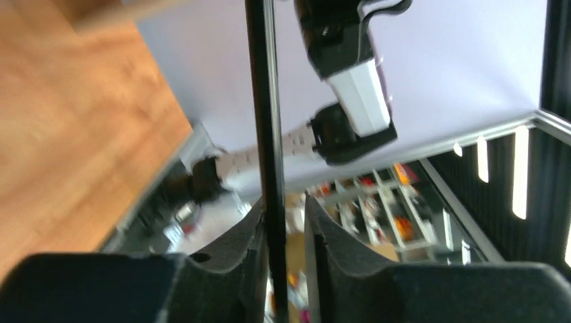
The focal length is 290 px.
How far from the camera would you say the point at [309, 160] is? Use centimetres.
50.7 cm.
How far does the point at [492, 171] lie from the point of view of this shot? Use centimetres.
346.8 cm.
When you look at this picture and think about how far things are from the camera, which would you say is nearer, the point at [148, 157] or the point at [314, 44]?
The point at [314, 44].
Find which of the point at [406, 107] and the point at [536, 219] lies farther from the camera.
The point at [536, 219].
